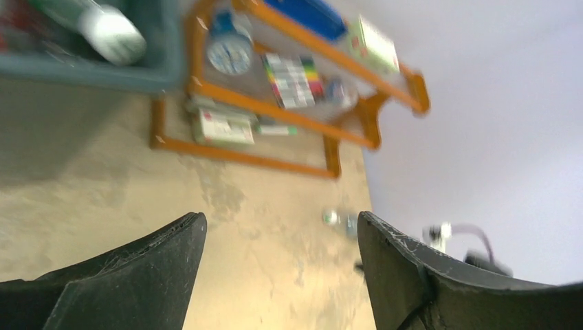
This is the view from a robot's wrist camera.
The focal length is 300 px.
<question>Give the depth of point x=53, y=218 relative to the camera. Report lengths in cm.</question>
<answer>39.6 cm</answer>
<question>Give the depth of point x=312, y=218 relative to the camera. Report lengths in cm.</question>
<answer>74.5 cm</answer>
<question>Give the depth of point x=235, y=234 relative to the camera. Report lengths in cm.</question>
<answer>58.2 cm</answer>
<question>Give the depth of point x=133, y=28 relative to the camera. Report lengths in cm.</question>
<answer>20.6 cm</answer>
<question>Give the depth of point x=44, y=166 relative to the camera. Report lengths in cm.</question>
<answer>40.4 cm</answer>
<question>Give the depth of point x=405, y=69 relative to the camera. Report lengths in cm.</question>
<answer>64.9 cm</answer>
